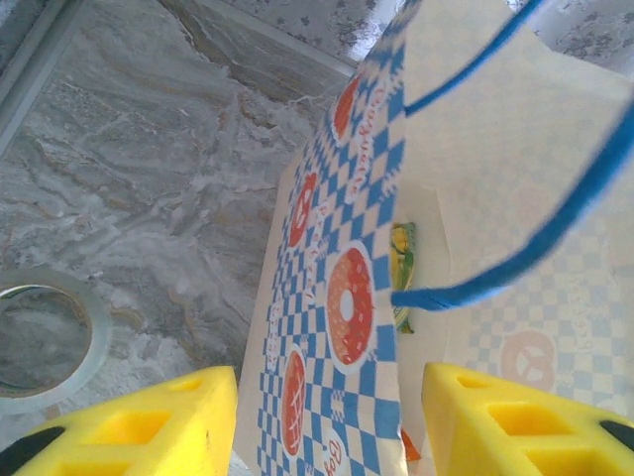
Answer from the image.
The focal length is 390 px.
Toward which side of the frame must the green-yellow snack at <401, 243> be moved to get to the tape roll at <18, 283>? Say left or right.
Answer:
left
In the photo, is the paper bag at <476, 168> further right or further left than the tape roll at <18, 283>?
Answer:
right
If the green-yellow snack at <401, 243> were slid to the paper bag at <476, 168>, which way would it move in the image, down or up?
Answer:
up
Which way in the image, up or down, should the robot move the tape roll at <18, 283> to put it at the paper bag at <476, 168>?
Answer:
up
